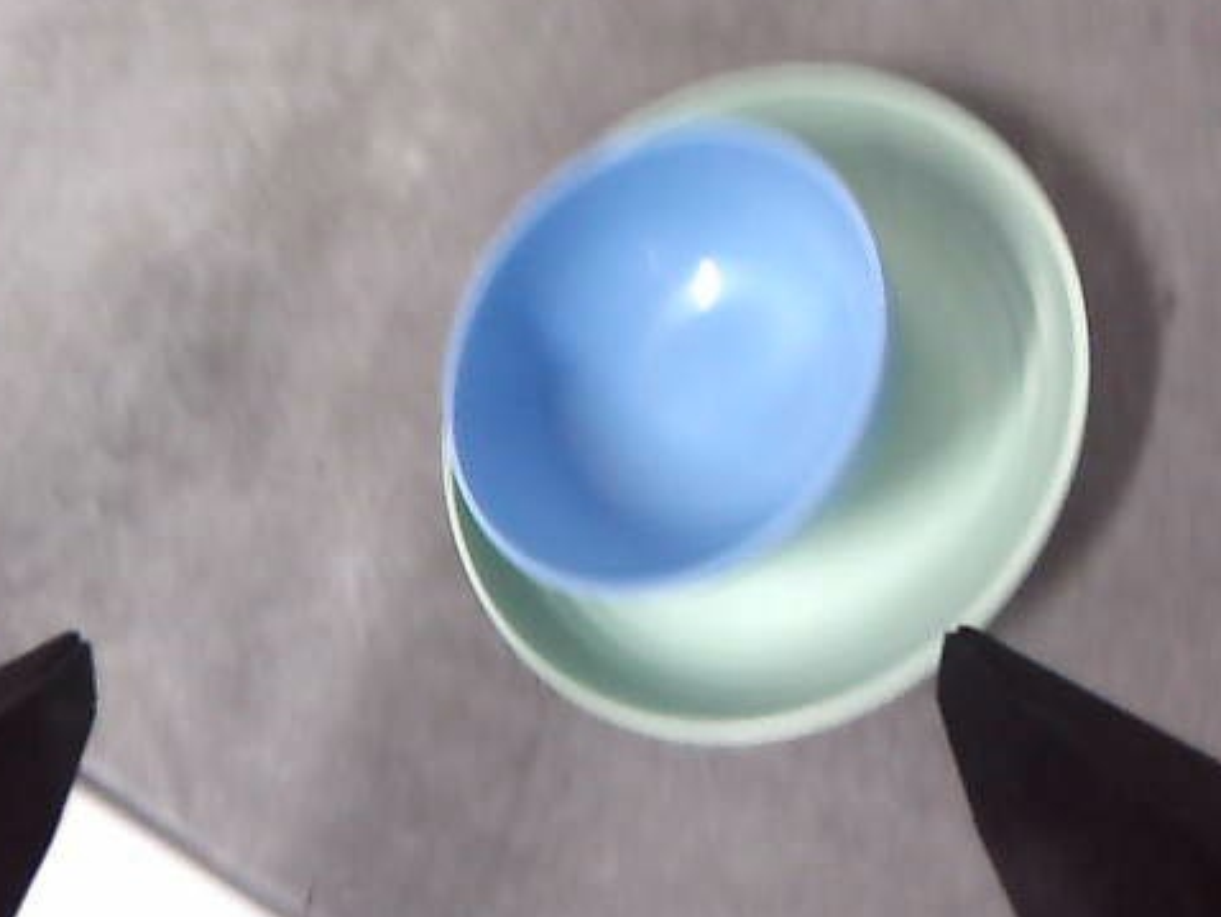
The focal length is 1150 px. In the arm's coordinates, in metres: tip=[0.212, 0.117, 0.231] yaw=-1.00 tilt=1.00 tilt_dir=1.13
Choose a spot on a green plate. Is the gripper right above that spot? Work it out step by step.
Green plate: at (788, 647)
Spot straight below the gripper: (1080, 803)
Gap right in the picture ≈ -0.068 m
Gap up in the picture ≈ 0.044 m
Picture right, in the arm's axes = (cos(yaw), sin(yaw)) = (cos(-1.00), sin(-1.00)) = (0.540, -0.841)
Picture up, in the arm's axes = (-sin(yaw), cos(yaw)) = (0.841, 0.540)
Move = gap right × picture right + gap up × picture up = -0.068 × (0.540, -0.841) + 0.044 × (0.841, 0.540) = (0.000, 0.081) m
Goal = tip + move = (0.212, 0.117) + (0.000, 0.081) = (0.212, 0.198) m
Length of the move = √(0.000² + 0.081²) = 0.081 m
Lined up (within 0.02 m)? 0.081 ≥ 0.02, so no
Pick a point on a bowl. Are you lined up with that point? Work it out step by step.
Bowl: at (662, 366)
Spot straight below the gripper: (1080, 803)
Gap right in the picture ≈ -0.096 m
Gap up in the picture ≈ 0.134 m
Picture right, in the arm's axes = (cos(yaw), sin(yaw)) = (cos(-1.00), sin(-1.00)) = (0.540, -0.841)
Picture up, in the arm's axes = (-sin(yaw), cos(yaw)) = (0.841, 0.540)
Move = gap right × picture right + gap up × picture up = -0.096 × (0.540, -0.841) + 0.134 × (0.841, 0.540) = (0.061, 0.153) m
Goal = tip + move = (0.212, 0.117) + (0.061, 0.153) = (0.273, 0.270) m
Length of the move = √(0.061² + 0.153²) = 0.165 m
Lined up (within 0.02 m)? 0.165 ≥ 0.02, so no
